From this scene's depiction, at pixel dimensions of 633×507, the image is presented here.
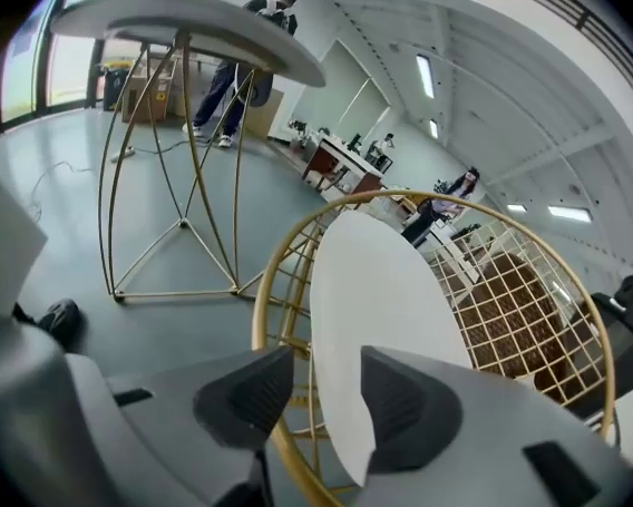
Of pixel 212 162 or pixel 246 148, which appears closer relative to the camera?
pixel 212 162

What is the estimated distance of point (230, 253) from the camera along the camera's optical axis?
0.71 meters

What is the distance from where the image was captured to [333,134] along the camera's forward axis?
4.36m

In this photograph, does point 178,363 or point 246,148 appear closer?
point 178,363

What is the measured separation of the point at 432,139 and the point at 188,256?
7.05 metres

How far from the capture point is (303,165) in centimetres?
304.6

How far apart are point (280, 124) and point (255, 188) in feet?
9.48

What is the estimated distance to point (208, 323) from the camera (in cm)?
45.0

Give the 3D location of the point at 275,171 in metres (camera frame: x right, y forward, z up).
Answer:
(-0.437, 1.701, 0.890)

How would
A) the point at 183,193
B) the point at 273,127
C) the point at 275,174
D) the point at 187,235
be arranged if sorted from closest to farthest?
1. the point at 187,235
2. the point at 183,193
3. the point at 275,174
4. the point at 273,127

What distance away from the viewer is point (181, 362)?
334 mm

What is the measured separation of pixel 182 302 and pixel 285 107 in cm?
392.4

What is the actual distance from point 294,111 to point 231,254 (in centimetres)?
398.2

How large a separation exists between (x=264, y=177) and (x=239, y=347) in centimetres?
143.9

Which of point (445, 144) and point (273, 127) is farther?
point (445, 144)

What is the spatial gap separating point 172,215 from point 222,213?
271 mm

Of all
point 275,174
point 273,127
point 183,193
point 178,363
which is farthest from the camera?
point 273,127

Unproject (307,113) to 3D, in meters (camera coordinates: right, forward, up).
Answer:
(-0.234, 3.336, 3.301)

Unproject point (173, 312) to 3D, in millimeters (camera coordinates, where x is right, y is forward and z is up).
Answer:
(-445, 413, -177)

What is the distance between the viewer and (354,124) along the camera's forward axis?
4.41 meters

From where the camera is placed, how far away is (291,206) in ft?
4.28

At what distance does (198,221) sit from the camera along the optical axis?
72.2 cm

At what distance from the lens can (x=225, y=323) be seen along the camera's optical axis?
18.72 inches
